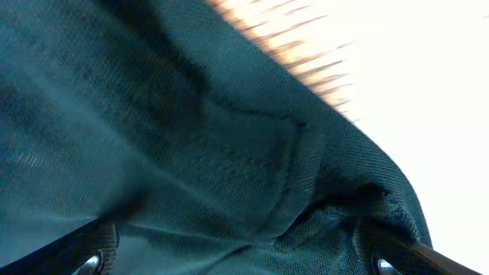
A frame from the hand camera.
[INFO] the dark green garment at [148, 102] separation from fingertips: 2 inches
